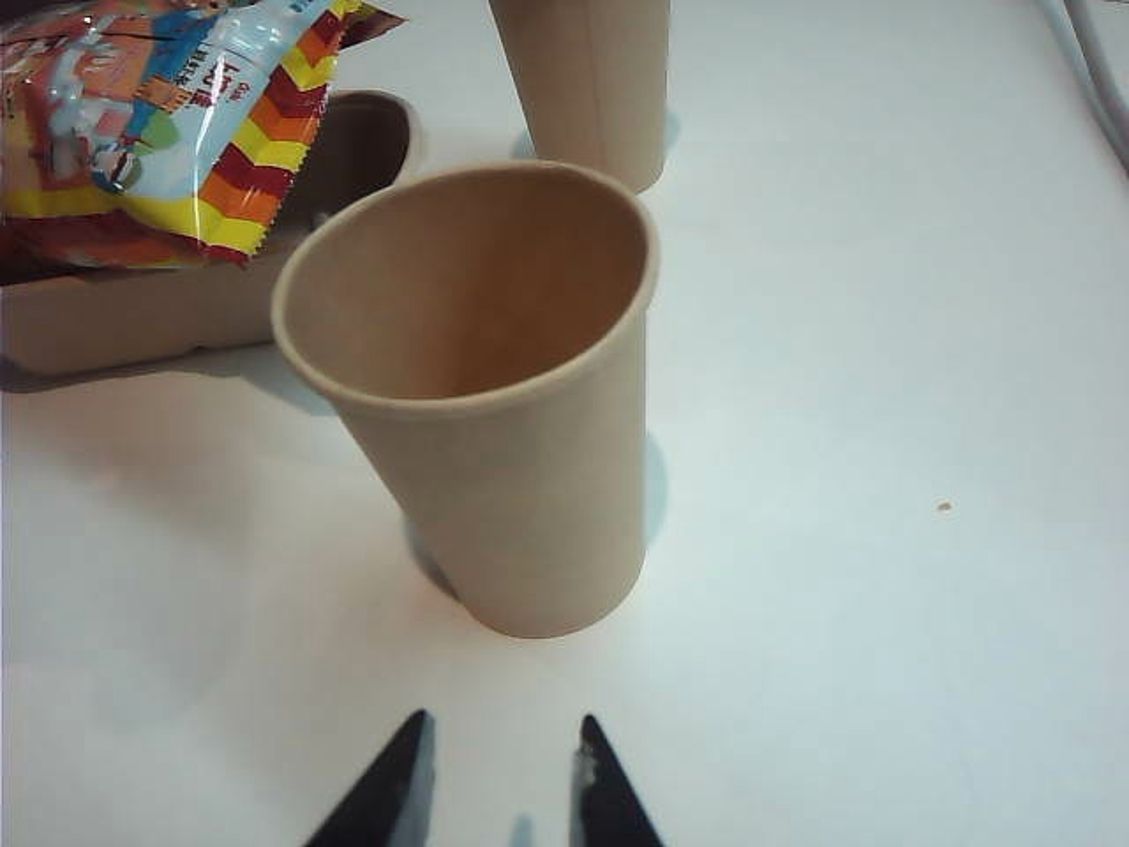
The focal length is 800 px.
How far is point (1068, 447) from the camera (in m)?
0.216
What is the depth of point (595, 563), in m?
0.178
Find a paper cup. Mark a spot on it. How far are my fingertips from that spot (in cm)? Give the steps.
Where the fingertips would meet: at (499, 733), depth ≈ 9.6 cm
Paper cup: at (464, 309), depth ≈ 19.5 cm
Forward = object depth - fingertip depth = 19.5 - 9.6 = 9.9 cm
Right of the fingertips ≈ -1.8 cm
Down from the fingertips ≈ -6.4 cm
Straight-line distance = sqrt(forward^2 + right^2 + down^2) = sqrt(9.9^2 + (-1.8)^2 + (-6.4)^2) = 11.9 cm
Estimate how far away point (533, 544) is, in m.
0.162
